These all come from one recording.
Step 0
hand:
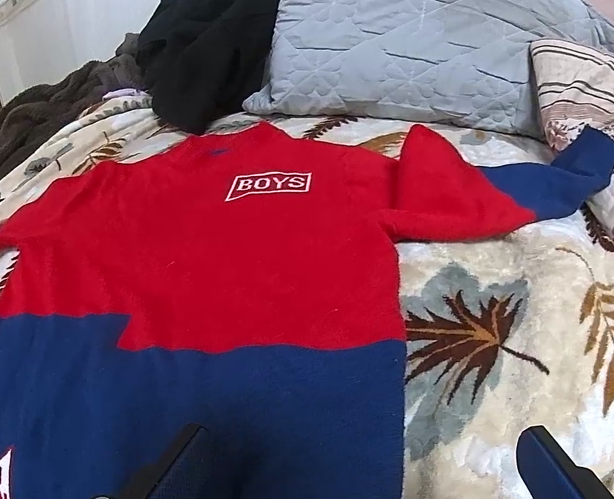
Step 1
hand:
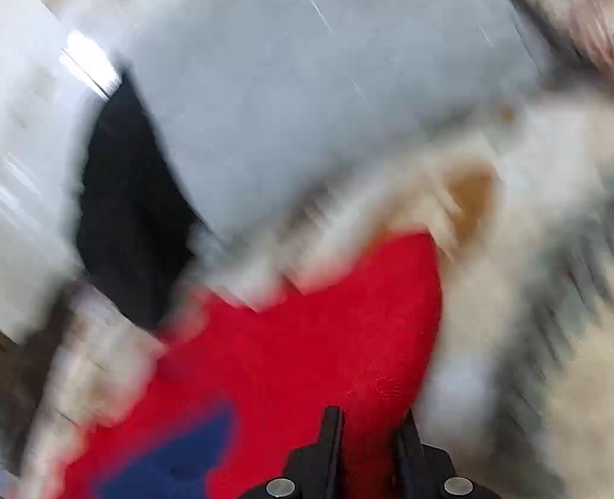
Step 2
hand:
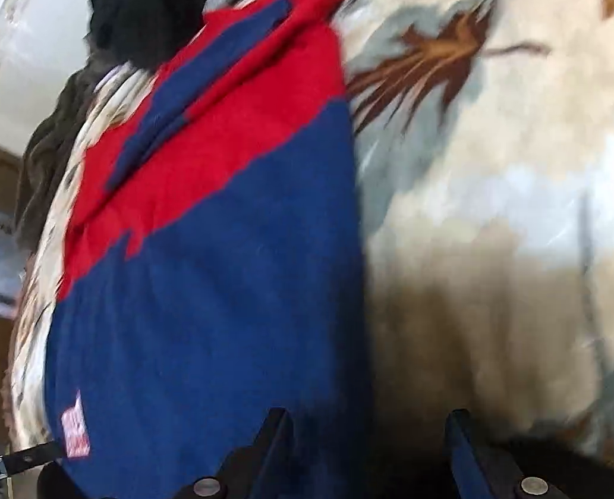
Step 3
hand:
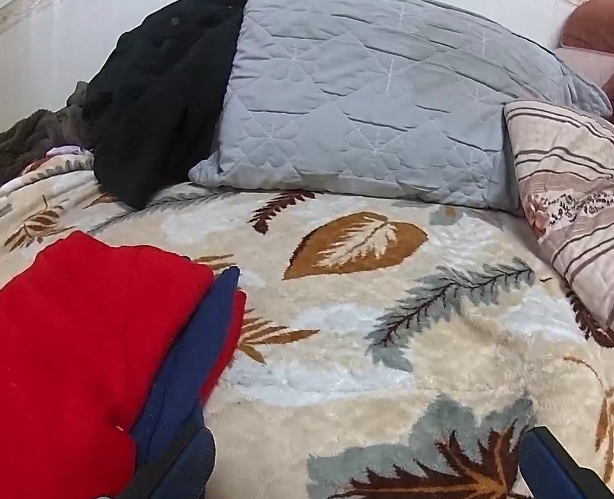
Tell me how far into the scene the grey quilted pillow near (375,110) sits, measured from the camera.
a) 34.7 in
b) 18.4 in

b)

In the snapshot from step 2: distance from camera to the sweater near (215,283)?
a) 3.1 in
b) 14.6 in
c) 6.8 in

c)

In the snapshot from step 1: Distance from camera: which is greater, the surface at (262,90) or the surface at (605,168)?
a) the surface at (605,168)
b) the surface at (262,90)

b)

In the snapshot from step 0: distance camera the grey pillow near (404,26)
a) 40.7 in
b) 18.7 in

b)

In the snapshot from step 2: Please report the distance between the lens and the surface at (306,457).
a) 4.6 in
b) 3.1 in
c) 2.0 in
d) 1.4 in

a)

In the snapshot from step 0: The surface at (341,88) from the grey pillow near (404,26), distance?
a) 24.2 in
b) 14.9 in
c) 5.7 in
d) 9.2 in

c)

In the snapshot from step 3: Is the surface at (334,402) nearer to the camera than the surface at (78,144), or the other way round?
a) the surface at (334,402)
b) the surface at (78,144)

a)

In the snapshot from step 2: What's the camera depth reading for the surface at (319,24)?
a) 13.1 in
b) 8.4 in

b)

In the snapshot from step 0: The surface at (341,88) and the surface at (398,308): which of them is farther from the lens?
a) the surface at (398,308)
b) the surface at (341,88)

b)

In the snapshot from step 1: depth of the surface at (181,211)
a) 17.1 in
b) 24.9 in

a)

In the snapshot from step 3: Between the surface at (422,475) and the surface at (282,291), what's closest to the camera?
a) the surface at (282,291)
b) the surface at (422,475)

b)

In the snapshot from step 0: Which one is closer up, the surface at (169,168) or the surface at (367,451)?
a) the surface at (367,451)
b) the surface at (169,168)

a)

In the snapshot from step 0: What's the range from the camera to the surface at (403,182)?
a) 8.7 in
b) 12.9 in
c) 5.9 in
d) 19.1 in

b)

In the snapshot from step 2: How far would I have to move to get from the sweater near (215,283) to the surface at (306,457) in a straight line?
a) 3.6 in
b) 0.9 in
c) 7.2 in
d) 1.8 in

a)

